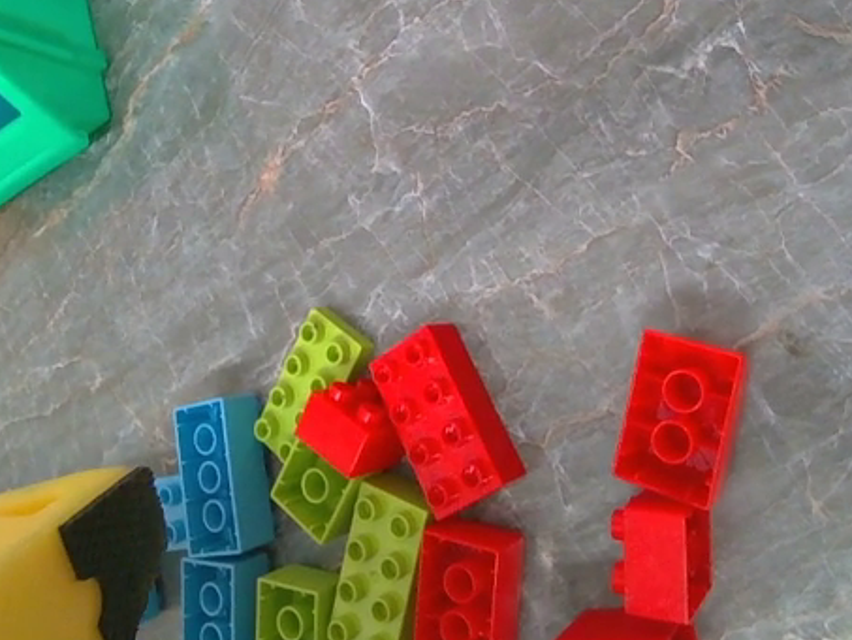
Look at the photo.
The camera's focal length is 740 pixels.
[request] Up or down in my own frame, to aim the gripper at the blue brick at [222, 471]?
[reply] down
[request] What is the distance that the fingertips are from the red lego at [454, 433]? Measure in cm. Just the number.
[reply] 17.5
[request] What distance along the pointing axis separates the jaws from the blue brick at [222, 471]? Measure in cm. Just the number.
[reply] 16.6
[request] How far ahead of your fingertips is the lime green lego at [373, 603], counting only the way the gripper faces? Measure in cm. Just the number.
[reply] 11.2
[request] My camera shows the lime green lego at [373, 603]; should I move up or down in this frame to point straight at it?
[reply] down
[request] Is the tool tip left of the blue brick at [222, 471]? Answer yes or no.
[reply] No.
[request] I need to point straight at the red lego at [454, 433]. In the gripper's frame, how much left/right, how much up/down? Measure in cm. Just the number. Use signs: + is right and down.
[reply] [-2.3, 10.9]
